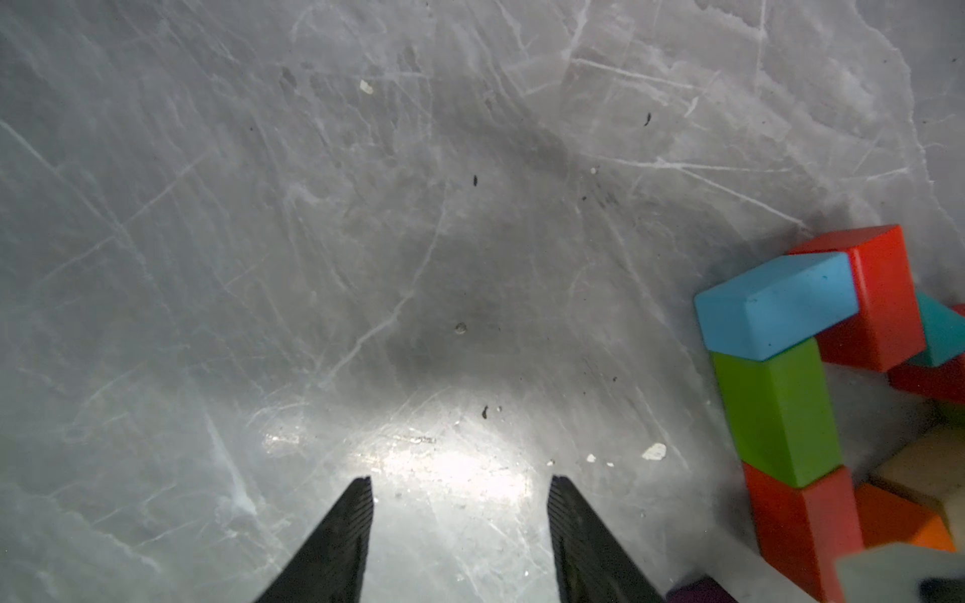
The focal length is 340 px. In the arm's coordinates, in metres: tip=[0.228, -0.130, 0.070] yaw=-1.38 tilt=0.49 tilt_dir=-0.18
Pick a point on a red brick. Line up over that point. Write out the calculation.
Red brick: pixel (805, 520)
Where the gripper would land: (447, 415)
Error right in the picture ≈ 0.168 m
Error up in the picture ≈ -0.049 m
Picture right, in the arm's axes = (cos(yaw), sin(yaw)) = (cos(-1.38), sin(-1.38)) = (0.190, -0.982)
Picture up, in the arm's axes = (-sin(yaw), cos(yaw)) = (0.982, 0.190)
Move = error right × picture right + error up × picture up = 0.168 × (0.190, -0.982) + (-0.049) × (0.982, 0.190) = (-0.016, -0.174) m
New position = tip + move = (0.228, -0.130) + (-0.016, -0.174) = (0.212, -0.304) m
Length of the move = √((-0.016)² + (-0.174)²) = 0.175 m
Lined up already (within 0.02 m)? 0.175 ≥ 0.02, so no
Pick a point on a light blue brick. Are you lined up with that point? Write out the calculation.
Light blue brick: pixel (789, 298)
Where the gripper would land: (447, 415)
Error right in the picture ≈ 0.148 m
Error up in the picture ≈ 0.051 m
Picture right, in the arm's axes = (cos(yaw), sin(yaw)) = (cos(-1.38), sin(-1.38)) = (0.190, -0.982)
Picture up, in the arm's axes = (-sin(yaw), cos(yaw)) = (0.982, 0.190)
Move = error right × picture right + error up × picture up = 0.148 × (0.190, -0.982) + 0.051 × (0.982, 0.190) = (0.078, -0.136) m
New position = tip + move = (0.228, -0.130) + (0.078, -0.136) = (0.306, -0.266) m
Length of the move = √(0.078² + (-0.136)²) = 0.157 m
Lined up (within 0.02 m)? 0.157 ≥ 0.02, so no
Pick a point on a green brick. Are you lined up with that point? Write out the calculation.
Green brick: pixel (775, 392)
Where the gripper would land: (447, 415)
Error right in the picture ≈ 0.145 m
Error up in the picture ≈ 0.011 m
Picture right, in the arm's axes = (cos(yaw), sin(yaw)) = (cos(-1.38), sin(-1.38)) = (0.190, -0.982)
Picture up, in the arm's axes = (-sin(yaw), cos(yaw)) = (0.982, 0.190)
Move = error right × picture right + error up × picture up = 0.145 × (0.190, -0.982) + 0.011 × (0.982, 0.190) = (0.038, -0.140) m
New position = tip + move = (0.228, -0.130) + (0.038, -0.140) = (0.266, -0.270) m
Length of the move = √(0.038² + (-0.140)²) = 0.145 m
Lined up (within 0.02 m)? 0.145 ≥ 0.02, so no
